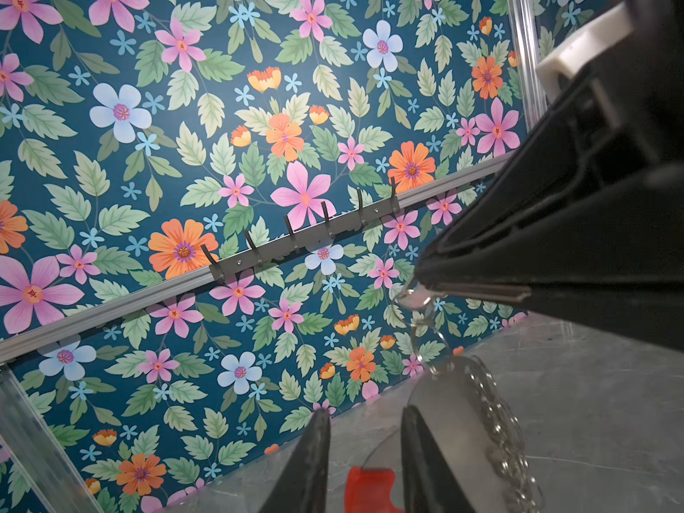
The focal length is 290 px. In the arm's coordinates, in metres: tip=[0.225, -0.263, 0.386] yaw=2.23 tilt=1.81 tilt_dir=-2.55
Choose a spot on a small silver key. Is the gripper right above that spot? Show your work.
Small silver key: at (412, 298)
Where the gripper would land: below the picture
Offset right in the picture ≈ 0.027 m
Offset up in the picture ≈ 0.022 m
Picture right, in the arm's axes = (cos(yaw), sin(yaw)) = (cos(2.23), sin(2.23)) = (-0.612, 0.790)
Picture up, in the arm's axes = (-sin(yaw), cos(yaw)) = (-0.790, -0.612)
Move = offset right × picture right + offset up × picture up = 0.027 × (-0.612, 0.790) + 0.022 × (-0.790, -0.612) = (-0.034, 0.008) m
Target = tip + move = (0.225, -0.263) + (-0.034, 0.008) = (0.191, -0.255) m
Length of the move = √((-0.034)² + 0.008²) = 0.035 m
Lined up (within 0.02 m)? 0.035 ≥ 0.02, so no
